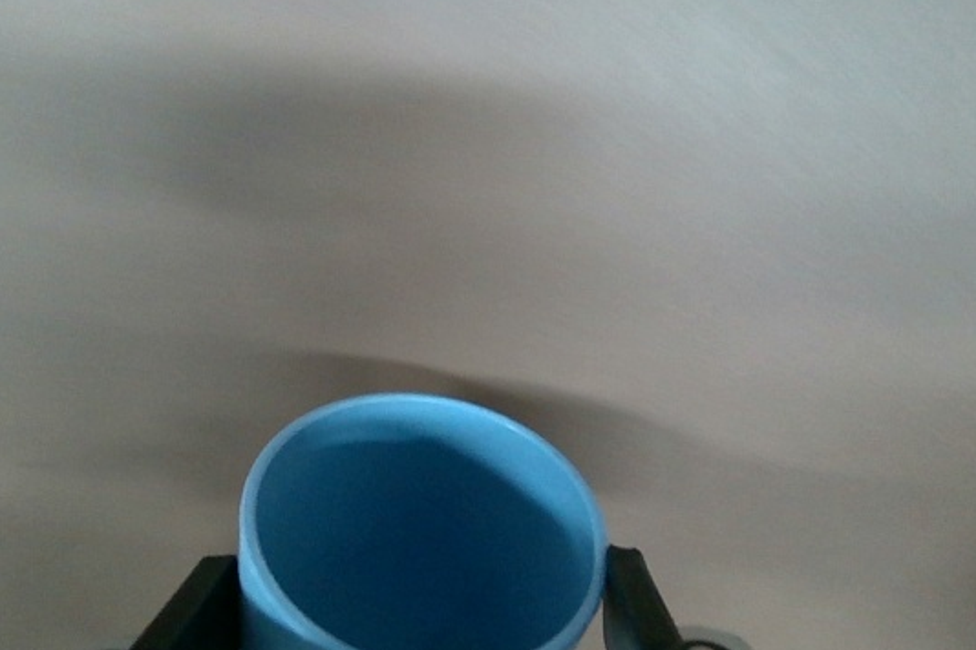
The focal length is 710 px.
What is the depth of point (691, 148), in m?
0.187
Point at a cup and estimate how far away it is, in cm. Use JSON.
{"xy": [421, 557], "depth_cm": 19.1}
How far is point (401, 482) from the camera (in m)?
0.179
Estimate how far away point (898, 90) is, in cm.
17.9
